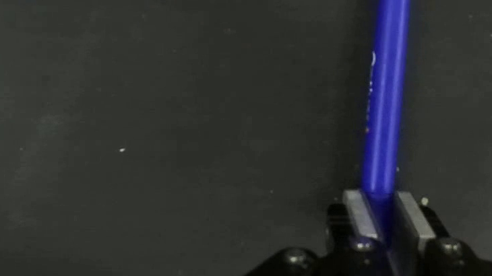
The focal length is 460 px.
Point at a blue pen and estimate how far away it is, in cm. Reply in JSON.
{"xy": [389, 73], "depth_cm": 15.0}
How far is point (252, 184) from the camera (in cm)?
16.7
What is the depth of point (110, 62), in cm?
15.4
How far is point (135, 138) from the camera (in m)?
0.161
